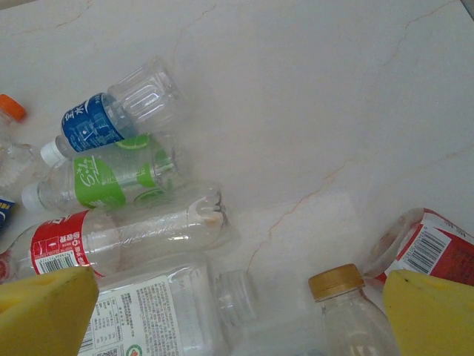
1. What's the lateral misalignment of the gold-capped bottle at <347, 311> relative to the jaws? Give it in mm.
right: 81mm
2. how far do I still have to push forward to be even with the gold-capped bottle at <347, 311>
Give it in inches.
3.1in
